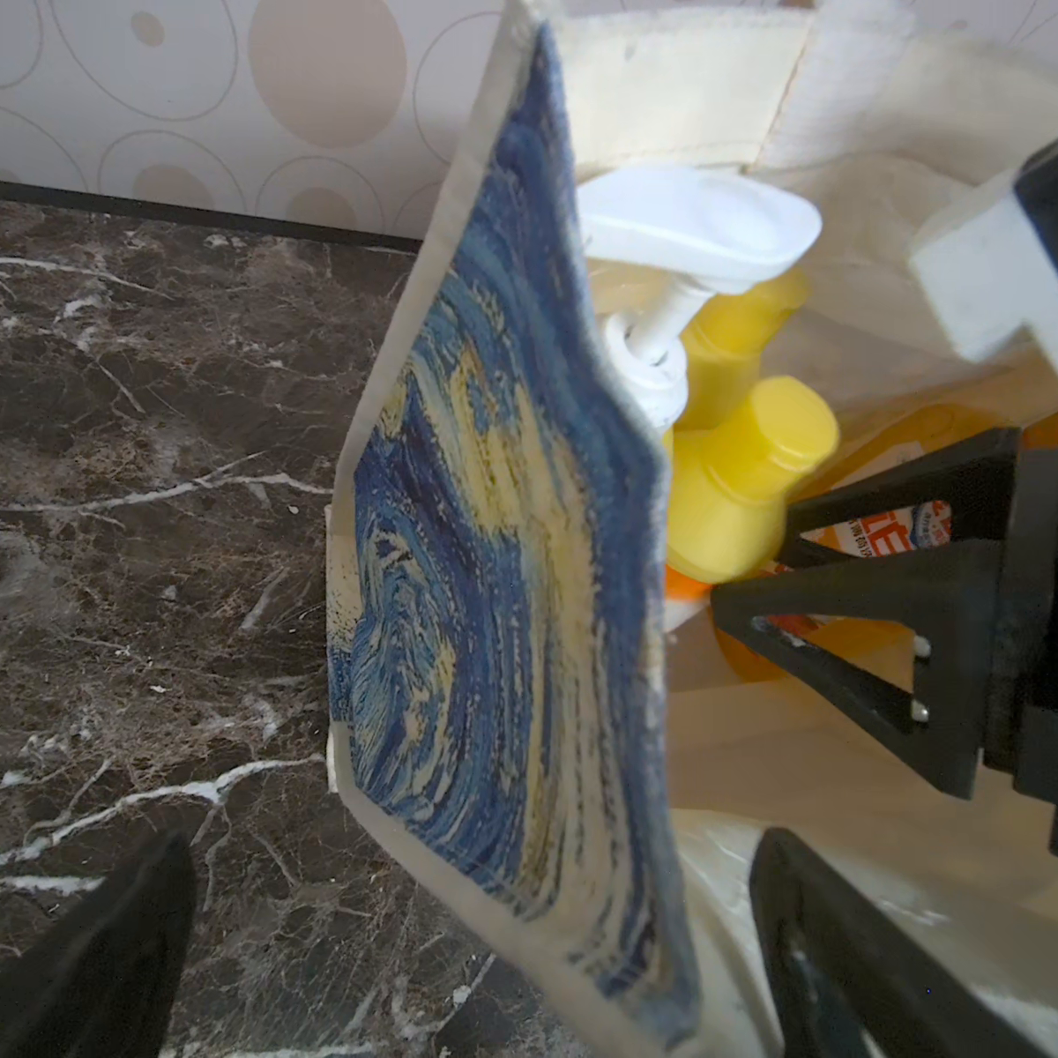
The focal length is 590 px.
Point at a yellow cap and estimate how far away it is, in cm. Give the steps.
Position in the image: (779, 435)
Endpoints: (736, 408), (805, 474)
Apparent size = sqrt((805 - 736)^2 + (474 - 408)^2) = 95 px
Real size ≈ 2.7 cm
Distance from the camera = focal length * real size / apparent size = 590 * 2.7 / 95 = 16.8 cm
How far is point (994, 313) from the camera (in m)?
0.122
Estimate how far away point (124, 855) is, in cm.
28.2
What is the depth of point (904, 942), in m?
0.070
